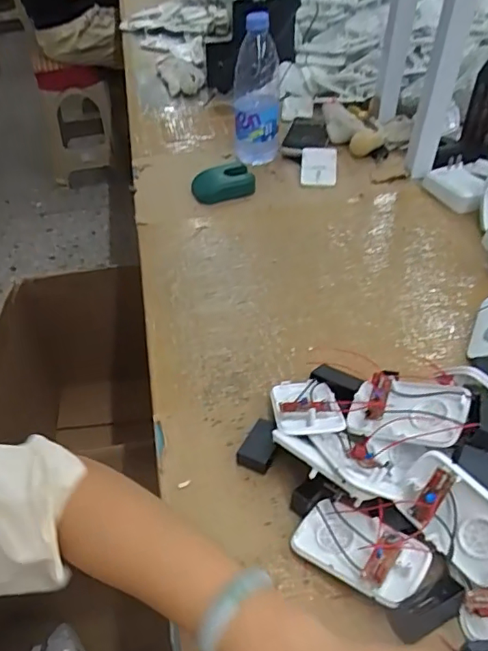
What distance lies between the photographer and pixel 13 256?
208.6 centimetres

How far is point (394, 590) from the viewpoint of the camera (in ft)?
1.171

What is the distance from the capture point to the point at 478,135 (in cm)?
91.9

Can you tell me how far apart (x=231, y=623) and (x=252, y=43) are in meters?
0.832

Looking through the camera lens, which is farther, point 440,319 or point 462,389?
point 440,319

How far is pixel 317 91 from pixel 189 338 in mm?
732

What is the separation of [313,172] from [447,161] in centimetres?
19.3

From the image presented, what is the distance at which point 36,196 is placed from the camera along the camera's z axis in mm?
2391

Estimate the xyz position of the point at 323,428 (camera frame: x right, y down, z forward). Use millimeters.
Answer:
(66, 89, 437)

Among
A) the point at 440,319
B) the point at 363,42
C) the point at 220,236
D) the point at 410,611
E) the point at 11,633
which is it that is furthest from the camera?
the point at 363,42

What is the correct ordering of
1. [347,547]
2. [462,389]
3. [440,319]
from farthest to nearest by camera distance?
[440,319], [462,389], [347,547]

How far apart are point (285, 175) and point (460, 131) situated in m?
0.320

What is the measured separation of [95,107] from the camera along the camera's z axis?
261.5cm

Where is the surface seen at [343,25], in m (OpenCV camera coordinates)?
(0.205, -0.624, 1.272)

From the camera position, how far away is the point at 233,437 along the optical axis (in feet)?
1.603

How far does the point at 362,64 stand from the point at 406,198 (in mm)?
442

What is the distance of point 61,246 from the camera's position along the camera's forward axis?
2134mm

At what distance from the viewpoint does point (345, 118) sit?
1.007 m

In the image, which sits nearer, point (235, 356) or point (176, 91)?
point (235, 356)

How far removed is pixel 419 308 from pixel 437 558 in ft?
1.081

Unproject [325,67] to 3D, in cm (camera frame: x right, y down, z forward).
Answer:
(15.7, -50.1, 117.3)

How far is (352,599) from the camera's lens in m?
0.366
